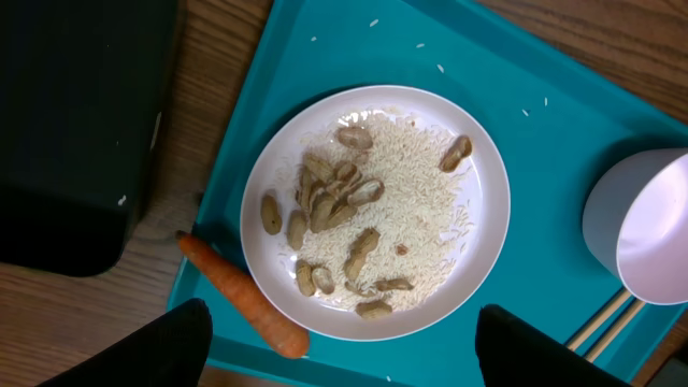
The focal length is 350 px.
Does the carrot @ (283, 333) appear on the left or right relative to the tool tip? Tell me briefly.
Answer: From what I can see, left.
Give the sideways, vertical and forward/back distances from the fingertips to the white bowl @ (335, 323). Measure in cm. Tell me briefly.
Answer: Approximately 0.6 cm left, 13.1 cm down and 12.3 cm forward.
i need the depth for the carrot @ (283, 333)
Measure in cm. Answer in a sentence.
Answer: The carrot @ (283, 333) sits about 24.5 cm away.
how much up/down does the arm need to go, in the gripper frame, to face the carrot @ (283, 333) straight on
Measure in cm. Tell me briefly.
Answer: 12.4 cm down in the wrist view.
